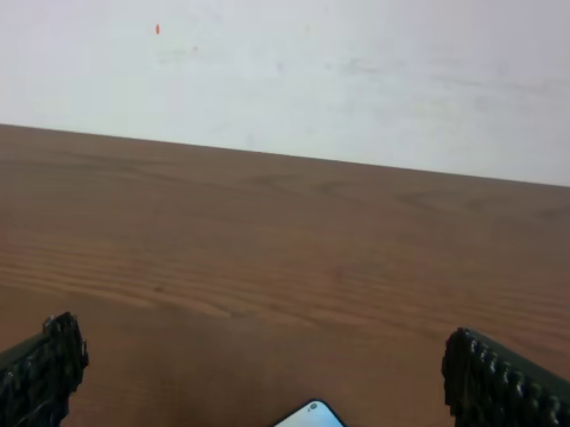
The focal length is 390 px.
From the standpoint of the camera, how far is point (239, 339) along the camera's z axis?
29.9 cm

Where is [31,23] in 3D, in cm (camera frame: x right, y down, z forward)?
(-36.2, -27.2, 52.7)

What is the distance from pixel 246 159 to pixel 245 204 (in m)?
0.134

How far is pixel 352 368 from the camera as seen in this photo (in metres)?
0.291

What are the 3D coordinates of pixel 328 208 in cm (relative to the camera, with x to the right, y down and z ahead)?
(5.3, -0.7, 49.0)

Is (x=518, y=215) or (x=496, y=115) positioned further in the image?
(x=496, y=115)

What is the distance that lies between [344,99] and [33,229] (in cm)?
43.7

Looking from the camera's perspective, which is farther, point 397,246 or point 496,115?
point 496,115

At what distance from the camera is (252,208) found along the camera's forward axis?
1.537 ft

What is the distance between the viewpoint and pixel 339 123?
23.29 inches

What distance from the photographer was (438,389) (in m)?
0.285

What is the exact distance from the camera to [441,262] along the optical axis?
0.418m

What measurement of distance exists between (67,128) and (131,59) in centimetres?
16.3

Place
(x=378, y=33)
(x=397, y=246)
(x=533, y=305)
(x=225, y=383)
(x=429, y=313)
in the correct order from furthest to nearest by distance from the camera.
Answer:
(x=378, y=33) → (x=397, y=246) → (x=533, y=305) → (x=429, y=313) → (x=225, y=383)

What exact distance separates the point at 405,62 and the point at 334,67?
98 mm

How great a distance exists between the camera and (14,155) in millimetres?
512

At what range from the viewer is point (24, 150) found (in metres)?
0.529

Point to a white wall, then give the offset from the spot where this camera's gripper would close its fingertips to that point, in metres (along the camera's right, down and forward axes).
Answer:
[273,71], offset (-0.011, -0.238, 0.459)
